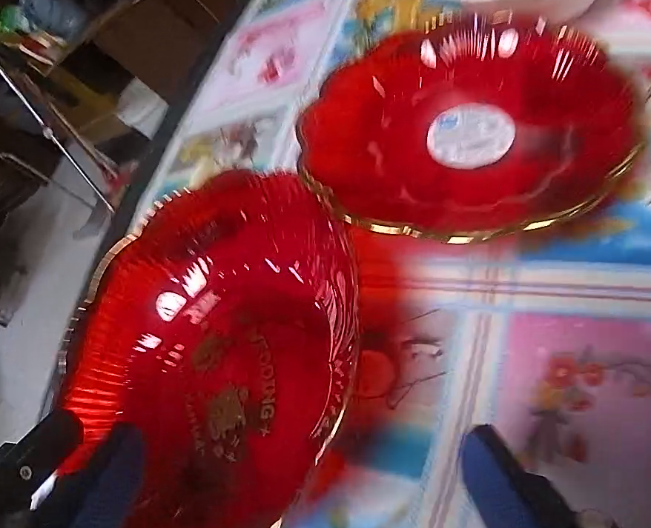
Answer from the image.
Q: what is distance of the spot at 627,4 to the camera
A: 0.200 m
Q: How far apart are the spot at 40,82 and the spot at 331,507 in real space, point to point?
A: 2.361 m
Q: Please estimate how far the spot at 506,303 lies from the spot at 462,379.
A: 0.035 m
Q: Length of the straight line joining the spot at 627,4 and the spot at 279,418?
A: 0.311 m
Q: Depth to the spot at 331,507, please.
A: 0.167 m
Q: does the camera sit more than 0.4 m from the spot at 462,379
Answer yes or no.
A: no
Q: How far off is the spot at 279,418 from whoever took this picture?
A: 0.200 m
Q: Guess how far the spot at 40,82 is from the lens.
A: 1.791 m
